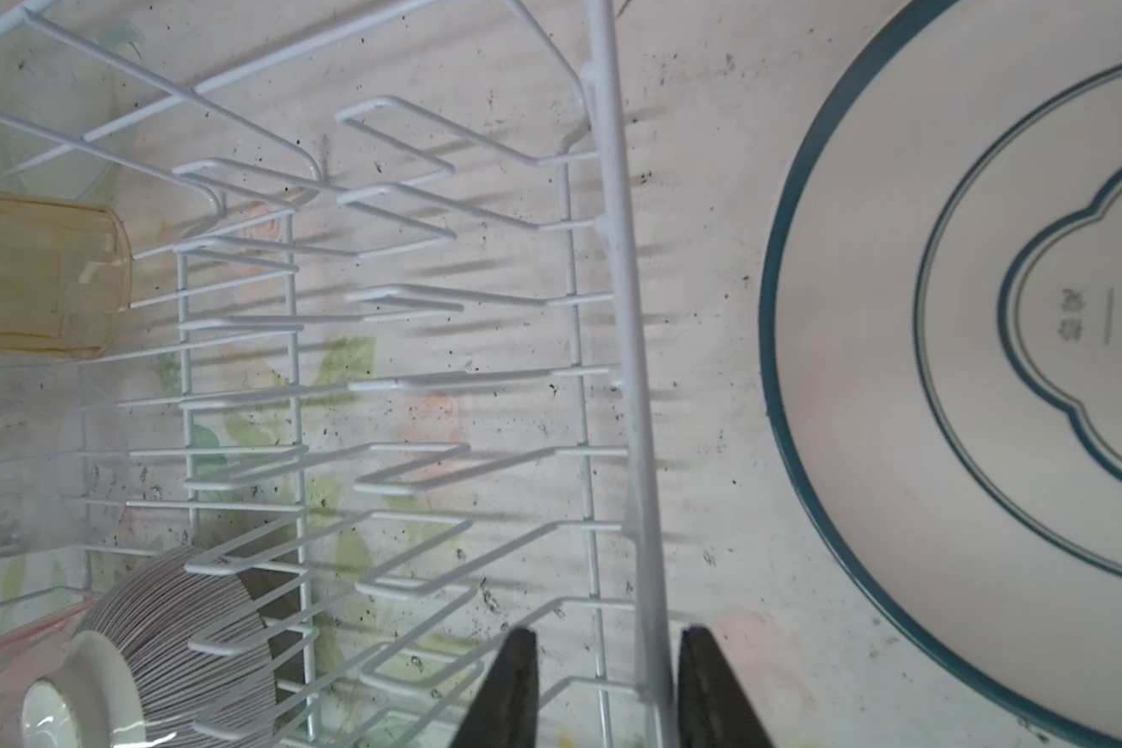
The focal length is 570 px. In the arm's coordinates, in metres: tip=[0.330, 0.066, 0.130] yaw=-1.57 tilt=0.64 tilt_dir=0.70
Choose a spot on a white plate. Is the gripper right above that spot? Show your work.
White plate: pixel (1100, 315)
Going straight down, the gripper lands at: (745, 488)
Error right in the image ≈ 0.092 m
Error up in the image ≈ 0.055 m
Image right, in the arm's axes = (cos(yaw), sin(yaw)) = (cos(-1.57), sin(-1.57)) = (0.001, -1.000)
Image up, in the arm's axes = (-sin(yaw), cos(yaw)) = (1.000, 0.001)
Move = error right · image right + error up · image up = 0.092 · (0.001, -1.000) + 0.055 · (1.000, 0.001) = (0.055, -0.092) m
Target = tip + move = (0.330, 0.066) + (0.055, -0.092) = (0.385, -0.026) m
Distance to move = √(0.055² + (-0.092)²) = 0.107 m
Lined up (within 0.02 m)? 0.107 ≥ 0.02, so no
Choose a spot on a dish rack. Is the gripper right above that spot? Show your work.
Dish rack: pixel (369, 697)
Going straight down, the gripper lands at: (745, 488)
Error right in the image ≈ -0.178 m
Error up in the image ≈ -0.111 m
Image right, in the arm's axes = (cos(yaw), sin(yaw)) = (cos(-1.57), sin(-1.57)) = (0.001, -1.000)
Image up, in the arm's axes = (-sin(yaw), cos(yaw)) = (1.000, 0.001)
Move = error right · image right + error up · image up = -0.178 · (0.001, -1.000) + (-0.111) · (1.000, 0.001) = (-0.111, 0.178) m
Target = tip + move = (0.330, 0.066) + (-0.111, 0.178) = (0.219, 0.244) m
Distance to move = √((-0.111)² + 0.178²) = 0.210 m
Lined up (within 0.02 m)? 0.210 ≥ 0.02, so no
